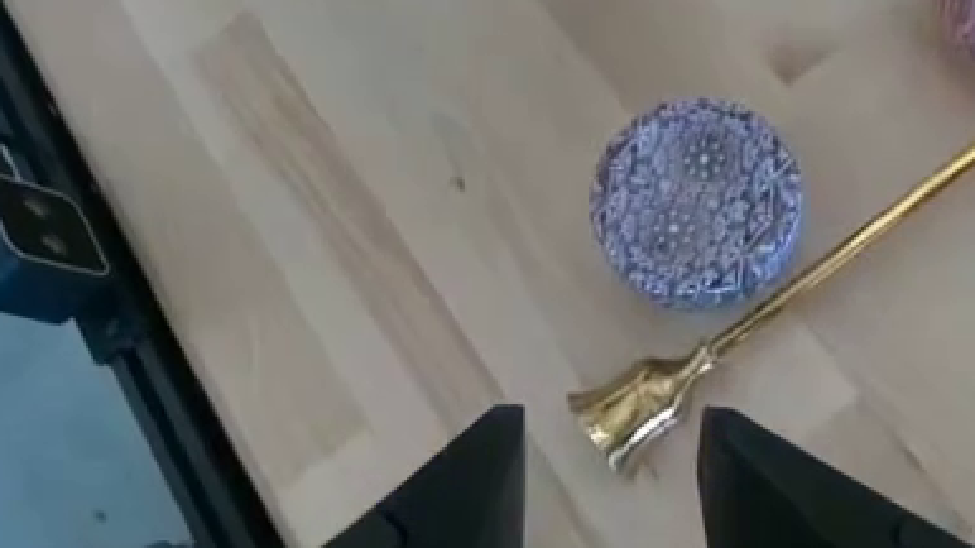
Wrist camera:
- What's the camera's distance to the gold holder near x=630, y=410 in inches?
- 9.7 in
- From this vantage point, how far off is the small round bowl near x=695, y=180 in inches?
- 9.6 in
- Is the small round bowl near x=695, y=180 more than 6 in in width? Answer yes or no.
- no
